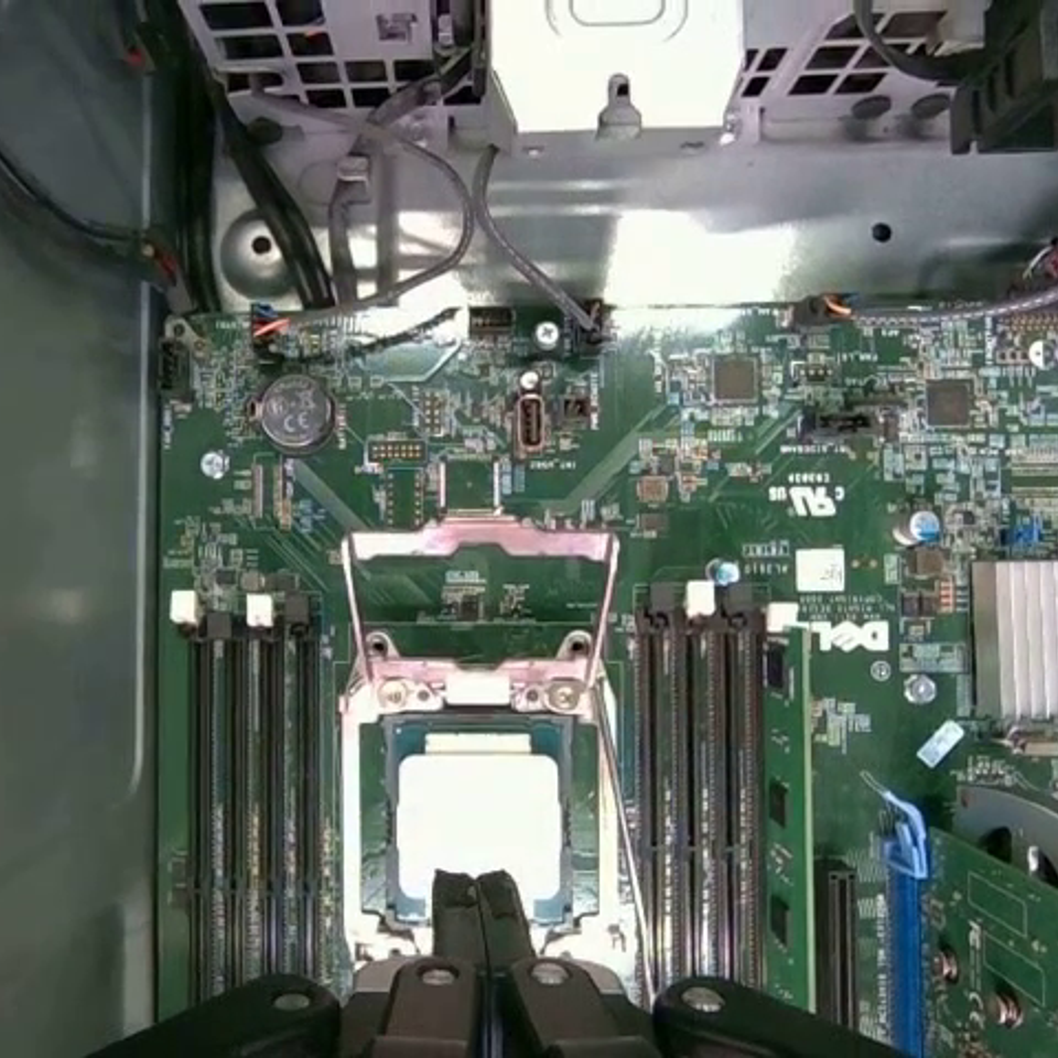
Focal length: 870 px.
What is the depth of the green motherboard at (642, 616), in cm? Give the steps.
Physical size ≈ 18.8 cm
Edges: (642, 309), (642, 992)
Size in the image = 992 − 309 = 683 px
Depth = focal length × physical size ÷ size in the image = 870 × 18.8 ÷ 683 = 23.9 cm
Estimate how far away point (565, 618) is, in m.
0.242
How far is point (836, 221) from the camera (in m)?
0.256
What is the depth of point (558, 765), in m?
0.235
